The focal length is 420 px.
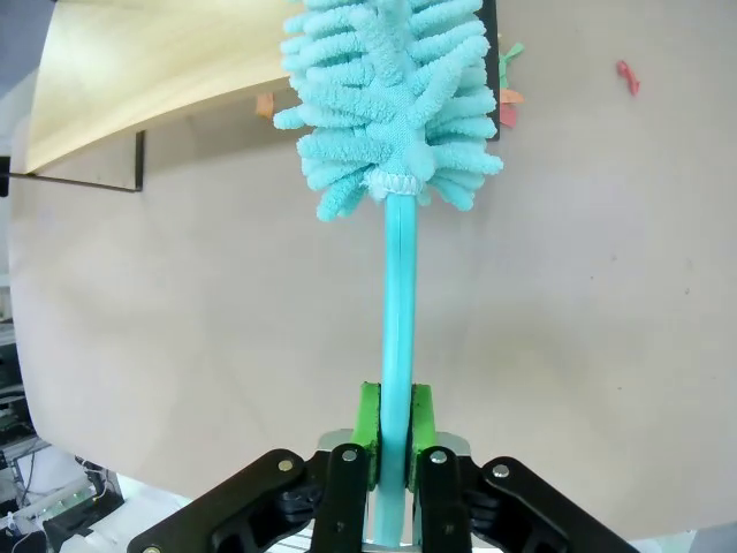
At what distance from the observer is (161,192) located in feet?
1.558

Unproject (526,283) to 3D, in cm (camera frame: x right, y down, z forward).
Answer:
(13.6, -0.4, 32.3)

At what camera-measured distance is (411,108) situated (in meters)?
0.120

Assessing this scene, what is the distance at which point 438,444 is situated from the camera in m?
0.113

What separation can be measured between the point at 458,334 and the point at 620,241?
0.156 meters

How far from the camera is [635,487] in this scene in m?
0.293

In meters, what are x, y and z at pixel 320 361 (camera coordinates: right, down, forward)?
(-0.038, 0.071, 0.405)

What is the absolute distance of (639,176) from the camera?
0.902 feet

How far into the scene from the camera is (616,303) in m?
0.294

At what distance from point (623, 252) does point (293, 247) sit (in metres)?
0.298

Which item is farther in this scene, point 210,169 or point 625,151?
point 210,169

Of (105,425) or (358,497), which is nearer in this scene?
(358,497)

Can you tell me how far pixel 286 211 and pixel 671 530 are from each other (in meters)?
0.504

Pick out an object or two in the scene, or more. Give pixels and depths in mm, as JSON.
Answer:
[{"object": "duster", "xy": [392, 104], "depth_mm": 120}]

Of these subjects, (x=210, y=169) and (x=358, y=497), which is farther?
(x=210, y=169)

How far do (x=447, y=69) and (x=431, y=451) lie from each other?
11.1 centimetres

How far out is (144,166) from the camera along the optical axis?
0.484m

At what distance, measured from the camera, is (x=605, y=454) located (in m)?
0.304
